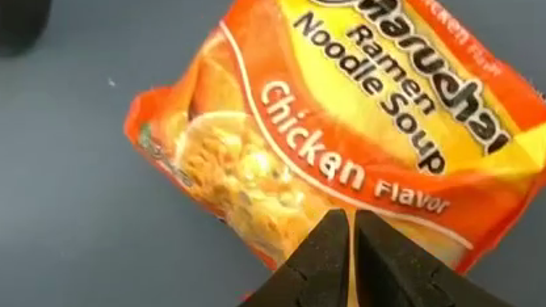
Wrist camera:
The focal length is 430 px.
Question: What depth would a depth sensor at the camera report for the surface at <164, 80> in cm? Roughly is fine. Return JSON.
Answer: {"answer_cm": 19}

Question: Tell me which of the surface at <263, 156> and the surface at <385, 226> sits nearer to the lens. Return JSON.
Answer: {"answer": "surface at <385, 226>"}

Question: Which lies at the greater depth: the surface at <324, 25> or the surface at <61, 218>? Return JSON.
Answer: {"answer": "surface at <61, 218>"}

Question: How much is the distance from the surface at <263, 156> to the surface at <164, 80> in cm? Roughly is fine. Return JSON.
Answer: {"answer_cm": 8}

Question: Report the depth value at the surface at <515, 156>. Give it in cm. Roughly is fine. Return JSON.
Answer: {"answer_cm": 12}

